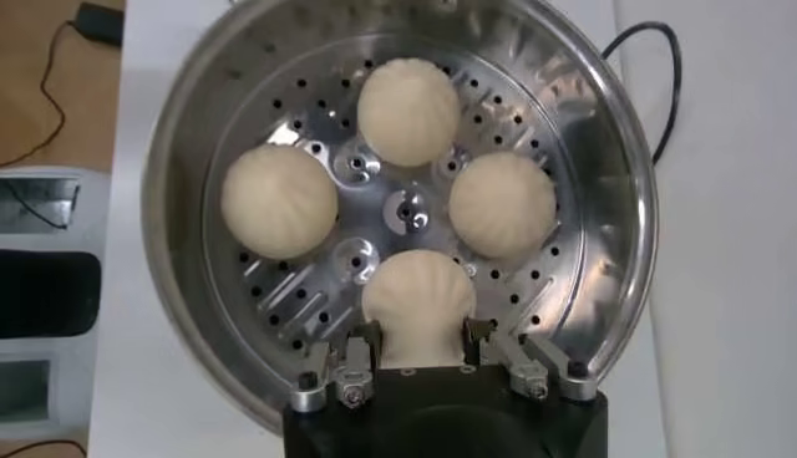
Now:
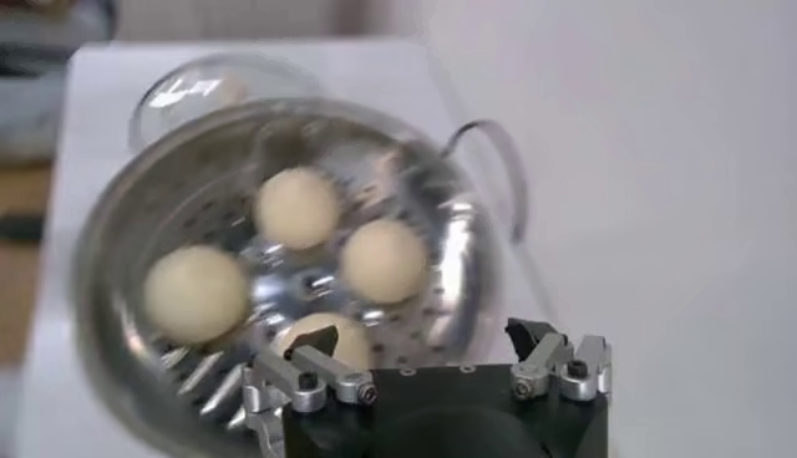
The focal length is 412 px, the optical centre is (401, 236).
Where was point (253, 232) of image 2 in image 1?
[351, 131]
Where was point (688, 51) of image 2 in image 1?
out of view
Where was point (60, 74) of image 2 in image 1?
out of view
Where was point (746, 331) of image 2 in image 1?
out of view
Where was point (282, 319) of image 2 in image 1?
[370, 249]
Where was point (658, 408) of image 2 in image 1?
[759, 434]
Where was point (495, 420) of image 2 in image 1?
on the gripper
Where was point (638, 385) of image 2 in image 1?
[743, 399]
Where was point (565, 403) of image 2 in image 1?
on the gripper
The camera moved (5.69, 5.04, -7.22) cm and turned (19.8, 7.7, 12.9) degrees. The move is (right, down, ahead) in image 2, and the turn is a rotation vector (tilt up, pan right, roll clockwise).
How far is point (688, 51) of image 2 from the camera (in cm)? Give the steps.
Same point in image 1: out of view, so can't triangulate
Depth ~ 32.3 cm
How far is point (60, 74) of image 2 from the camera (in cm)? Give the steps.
Same point in image 1: out of view, so can't triangulate
Depth ~ 131.3 cm
